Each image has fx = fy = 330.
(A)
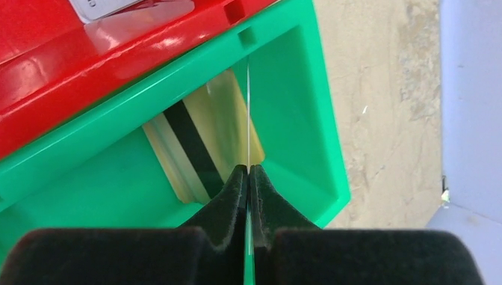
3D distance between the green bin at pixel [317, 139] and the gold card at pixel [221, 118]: 6.5 centimetres.
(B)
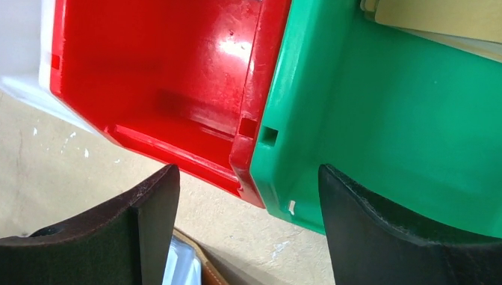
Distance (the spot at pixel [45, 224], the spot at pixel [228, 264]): 21.5 centimetres.
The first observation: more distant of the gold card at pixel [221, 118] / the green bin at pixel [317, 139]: The gold card.
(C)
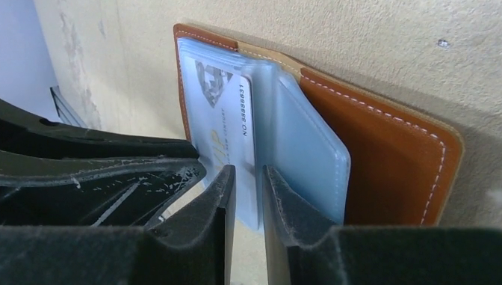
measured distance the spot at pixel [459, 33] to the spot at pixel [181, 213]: 8.7 centimetres.
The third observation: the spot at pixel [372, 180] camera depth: 11.2 centimetres.
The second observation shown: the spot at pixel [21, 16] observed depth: 24.1 centimetres.
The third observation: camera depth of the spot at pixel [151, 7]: 21.0 centimetres.
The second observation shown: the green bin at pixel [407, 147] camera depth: 17.6 centimetres.
